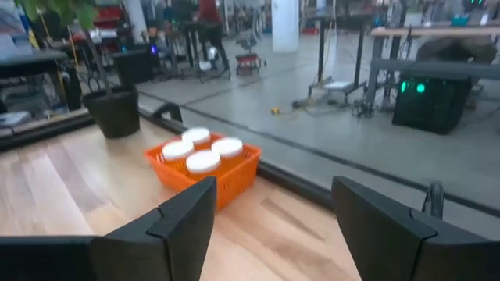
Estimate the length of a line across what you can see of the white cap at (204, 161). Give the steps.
Real size: about 4.4 cm
Endpoints: (187, 165), (220, 158)
Size in the image = sqrt((220 - 187)^2 + (165 - 158)^2) = 34 px
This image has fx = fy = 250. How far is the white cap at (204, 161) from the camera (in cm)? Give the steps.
Distance = focal length * real size / size in the image = 250 * 4.4 / 34 = 32.4 cm
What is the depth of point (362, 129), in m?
2.38
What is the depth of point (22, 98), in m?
3.32
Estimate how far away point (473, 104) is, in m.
2.66
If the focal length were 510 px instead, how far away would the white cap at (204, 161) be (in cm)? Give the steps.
Distance = focal length * real size / size in the image = 510 * 4.4 / 34 = 66.0 cm
